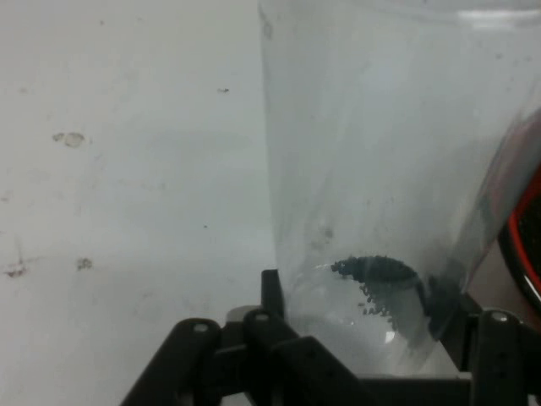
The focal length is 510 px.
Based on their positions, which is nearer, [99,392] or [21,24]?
[99,392]

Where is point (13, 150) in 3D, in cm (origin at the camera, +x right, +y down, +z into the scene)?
(-16.0, -3.2, 32.1)

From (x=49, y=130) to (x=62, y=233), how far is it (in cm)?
8.5

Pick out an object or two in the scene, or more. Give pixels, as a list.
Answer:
- jar (380, 169)

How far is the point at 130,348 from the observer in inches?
9.58

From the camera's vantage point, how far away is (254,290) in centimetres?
26.0

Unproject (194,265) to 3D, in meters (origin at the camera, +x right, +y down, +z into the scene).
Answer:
(-0.040, 0.033, 0.270)

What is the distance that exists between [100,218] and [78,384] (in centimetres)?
9.2

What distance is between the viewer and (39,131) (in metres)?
0.332

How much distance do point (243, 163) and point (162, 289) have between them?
0.093 meters

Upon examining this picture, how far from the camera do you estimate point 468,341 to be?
0.147 meters

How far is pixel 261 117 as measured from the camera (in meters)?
0.336

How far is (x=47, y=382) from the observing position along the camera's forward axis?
234 mm

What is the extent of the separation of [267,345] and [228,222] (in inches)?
6.67

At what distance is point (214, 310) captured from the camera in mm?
254

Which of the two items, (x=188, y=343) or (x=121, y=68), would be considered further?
(x=121, y=68)

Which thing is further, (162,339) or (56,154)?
(56,154)

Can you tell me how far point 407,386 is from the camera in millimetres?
110
